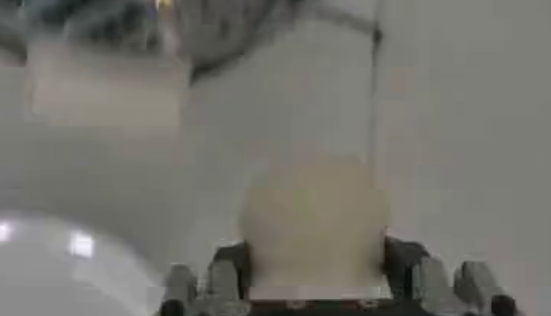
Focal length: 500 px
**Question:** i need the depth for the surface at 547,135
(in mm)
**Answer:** 718

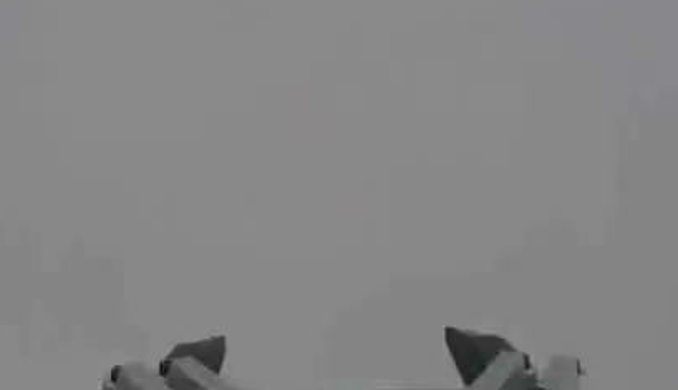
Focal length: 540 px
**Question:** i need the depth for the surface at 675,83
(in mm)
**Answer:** 476

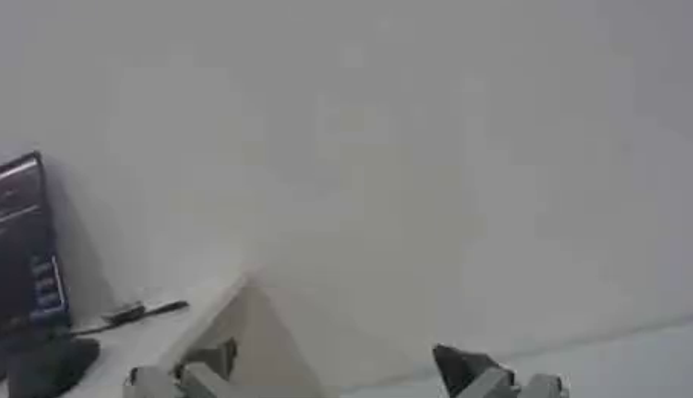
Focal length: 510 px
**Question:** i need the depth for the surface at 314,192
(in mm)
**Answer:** 655

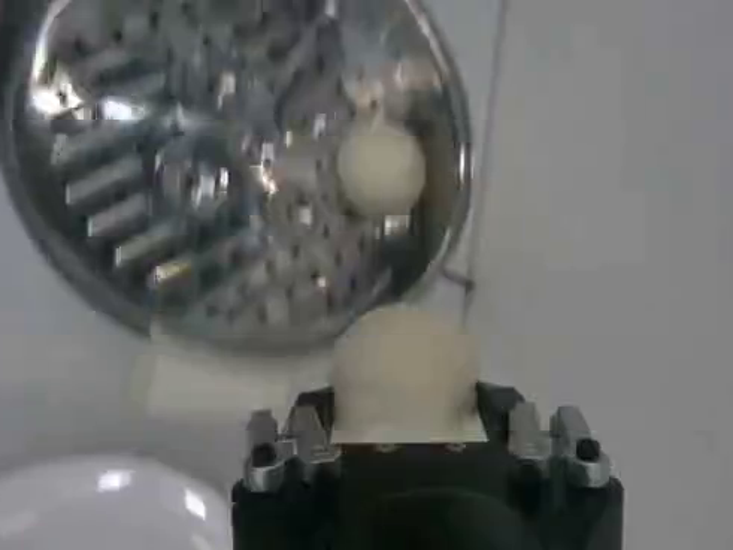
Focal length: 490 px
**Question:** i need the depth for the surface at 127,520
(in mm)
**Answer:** 408

